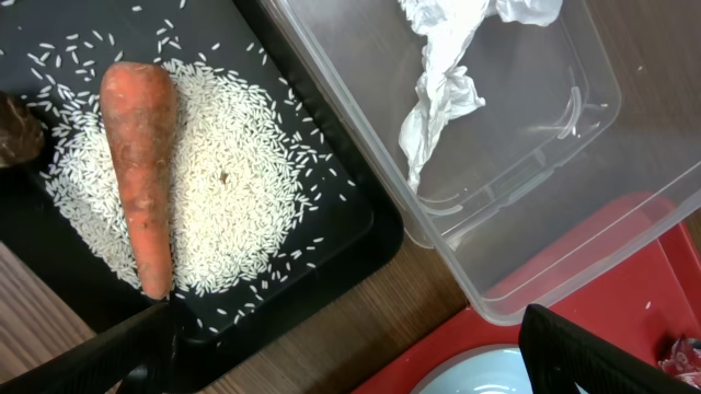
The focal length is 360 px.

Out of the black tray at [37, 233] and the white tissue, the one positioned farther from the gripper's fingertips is the black tray.
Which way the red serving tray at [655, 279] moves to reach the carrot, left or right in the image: left.
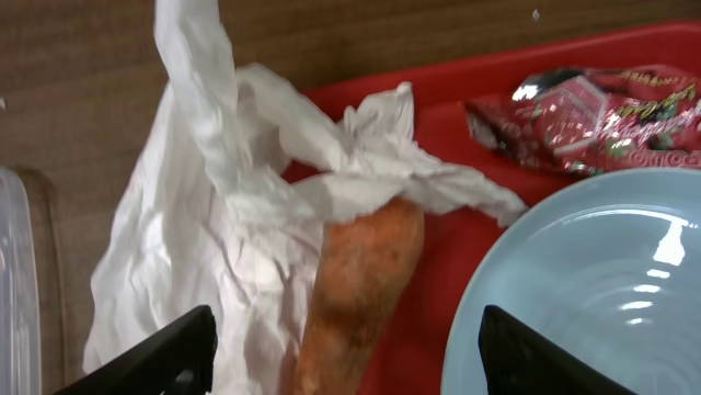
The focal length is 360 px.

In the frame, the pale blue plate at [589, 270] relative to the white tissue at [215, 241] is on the right.
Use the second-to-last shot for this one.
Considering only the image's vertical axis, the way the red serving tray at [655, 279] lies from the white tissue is down.
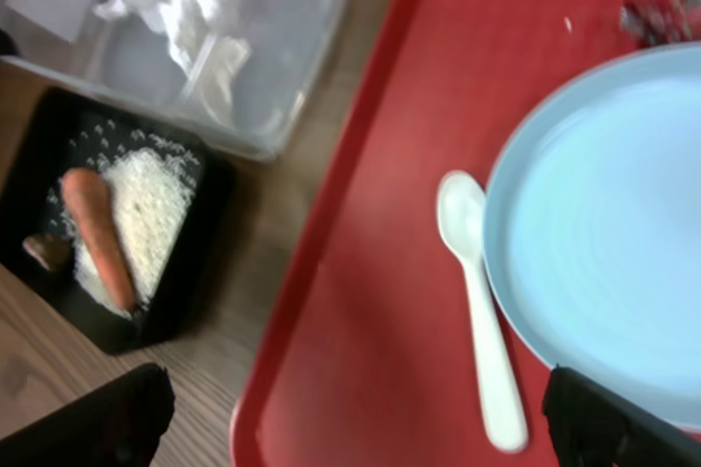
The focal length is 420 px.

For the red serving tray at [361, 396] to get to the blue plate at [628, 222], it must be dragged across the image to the right.
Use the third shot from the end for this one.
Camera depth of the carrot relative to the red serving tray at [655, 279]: closer.
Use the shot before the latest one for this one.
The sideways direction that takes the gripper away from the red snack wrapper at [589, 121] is left.
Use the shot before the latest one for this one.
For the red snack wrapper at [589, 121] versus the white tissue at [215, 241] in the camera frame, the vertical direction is up.
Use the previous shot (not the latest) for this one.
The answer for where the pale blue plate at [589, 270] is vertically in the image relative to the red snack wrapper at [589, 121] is down.
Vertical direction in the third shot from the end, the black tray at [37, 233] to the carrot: up.
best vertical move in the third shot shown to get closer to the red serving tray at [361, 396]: down
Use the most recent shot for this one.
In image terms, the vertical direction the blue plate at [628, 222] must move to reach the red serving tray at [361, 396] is down.
